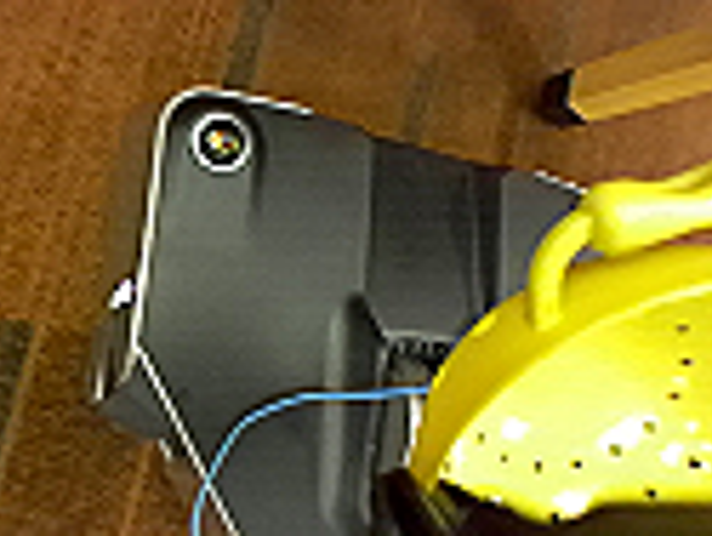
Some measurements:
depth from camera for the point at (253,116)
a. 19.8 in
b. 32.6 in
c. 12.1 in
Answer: a. 19.8 in
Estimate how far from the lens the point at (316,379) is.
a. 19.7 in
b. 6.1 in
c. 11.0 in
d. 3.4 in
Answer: a. 19.7 in
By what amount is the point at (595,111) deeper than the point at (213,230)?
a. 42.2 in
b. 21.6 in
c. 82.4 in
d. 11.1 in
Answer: b. 21.6 in
